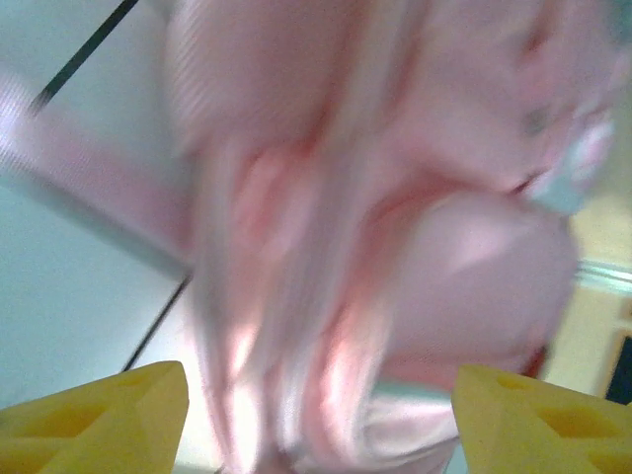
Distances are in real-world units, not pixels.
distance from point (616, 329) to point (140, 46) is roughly 90.5cm
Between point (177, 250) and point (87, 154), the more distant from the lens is point (177, 250).
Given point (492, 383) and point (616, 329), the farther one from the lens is point (616, 329).
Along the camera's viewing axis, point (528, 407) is 7.0cm out.
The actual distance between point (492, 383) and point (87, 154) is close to 17.6cm.
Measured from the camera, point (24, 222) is 15.9cm away.
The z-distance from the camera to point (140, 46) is 17.5cm.
